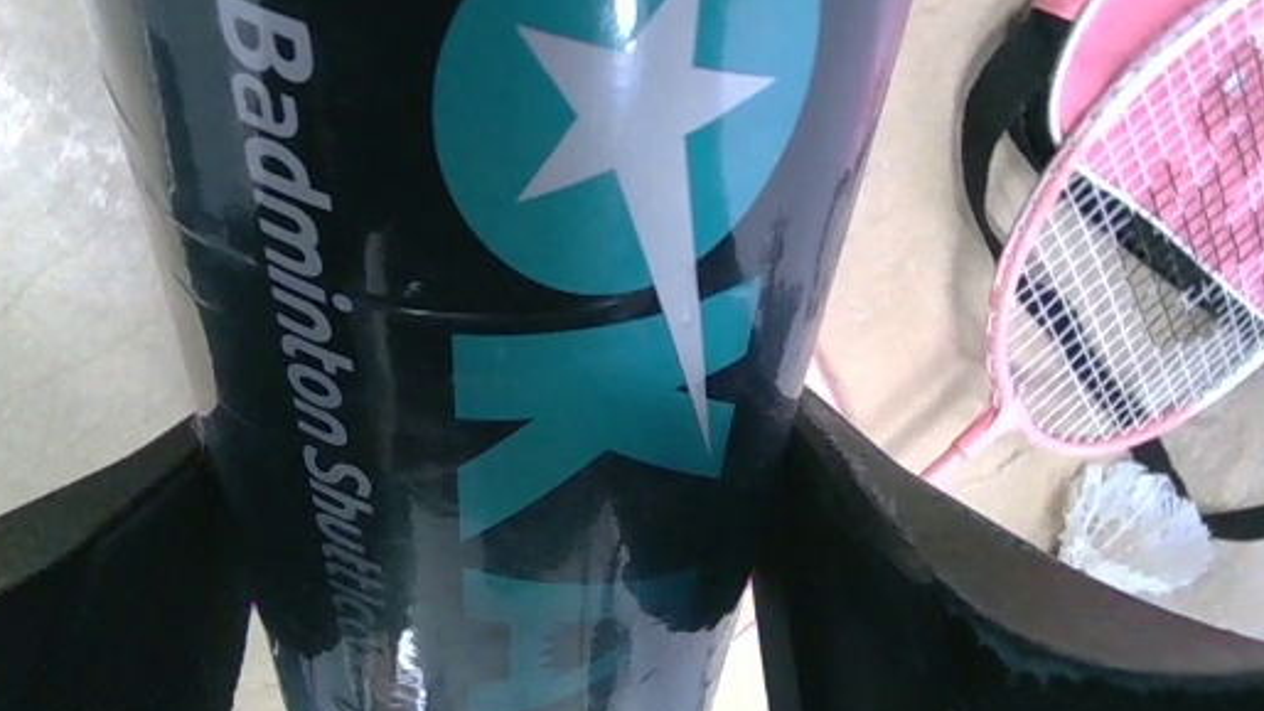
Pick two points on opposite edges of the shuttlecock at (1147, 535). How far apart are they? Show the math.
Physical span: about 7.4 cm
Edges: (1069, 497), (1206, 565)
Span in the image = sqrt((1206 - 1069)^2 + (565 - 497)^2) = 153 px
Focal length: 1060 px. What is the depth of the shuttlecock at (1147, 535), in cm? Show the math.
Depth = focal length * physical span / span in the image = 1060 * 7.4 / 153 = 51.3 cm
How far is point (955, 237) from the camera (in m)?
0.389
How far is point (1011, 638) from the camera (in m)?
0.068
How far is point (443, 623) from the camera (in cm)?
10.1
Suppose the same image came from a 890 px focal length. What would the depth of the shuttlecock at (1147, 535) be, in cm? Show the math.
Depth = focal length * physical span / span in the image = 890 * 7.4 / 153 = 43.0 cm
